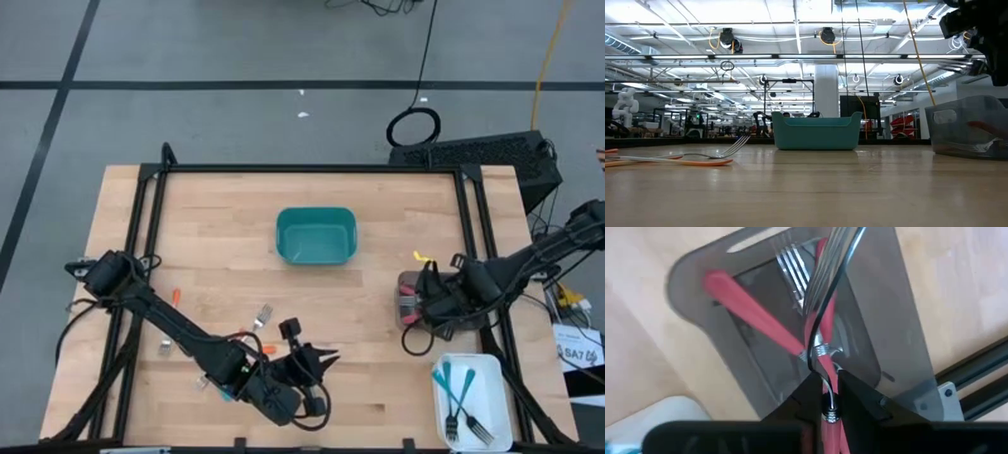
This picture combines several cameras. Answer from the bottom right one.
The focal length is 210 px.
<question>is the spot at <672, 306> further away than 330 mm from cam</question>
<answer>No.</answer>
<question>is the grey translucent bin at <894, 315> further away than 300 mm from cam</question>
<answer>No.</answer>
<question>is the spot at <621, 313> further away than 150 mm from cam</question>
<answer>Yes.</answer>
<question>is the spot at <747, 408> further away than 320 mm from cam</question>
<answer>No.</answer>
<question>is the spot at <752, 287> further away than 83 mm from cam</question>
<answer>Yes.</answer>
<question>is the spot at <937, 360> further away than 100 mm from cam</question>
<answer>Yes.</answer>
